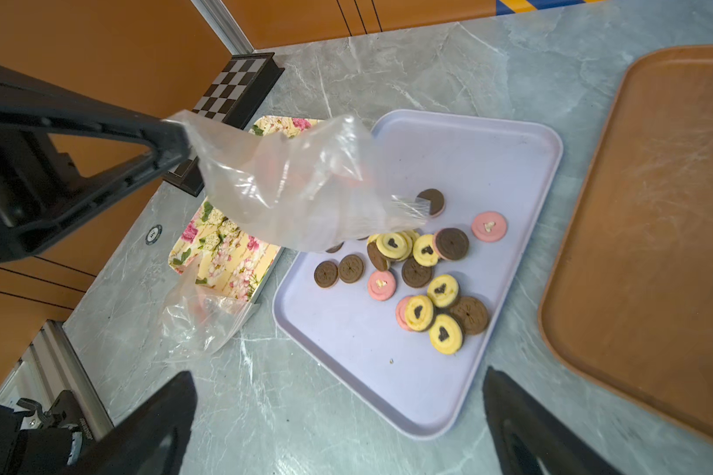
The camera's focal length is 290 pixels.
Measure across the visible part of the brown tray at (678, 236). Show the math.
Real size ≈ 31.0 cm
Edge pixels: (653, 52), (653, 412)
Size in pixels = 412 − 52 = 360 px
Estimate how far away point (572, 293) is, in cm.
24.0
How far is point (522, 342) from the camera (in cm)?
24.2
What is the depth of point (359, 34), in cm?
60.5
